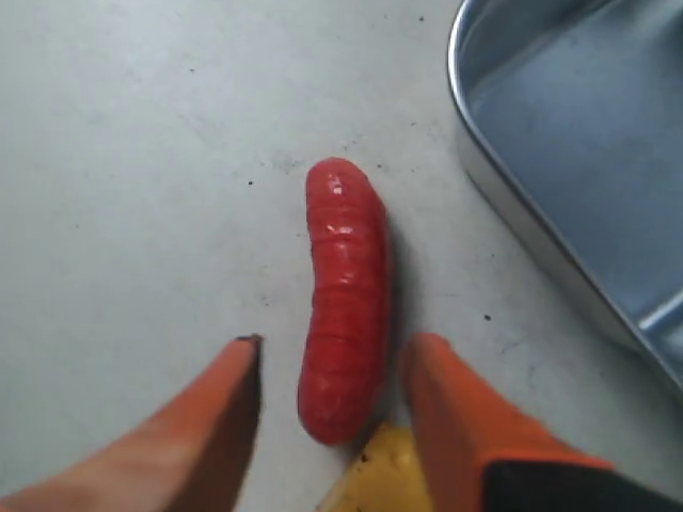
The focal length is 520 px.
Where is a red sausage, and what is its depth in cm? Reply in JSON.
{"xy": [345, 357], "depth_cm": 16.5}
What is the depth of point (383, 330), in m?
0.175
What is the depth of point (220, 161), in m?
0.212
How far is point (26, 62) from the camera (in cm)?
22.6
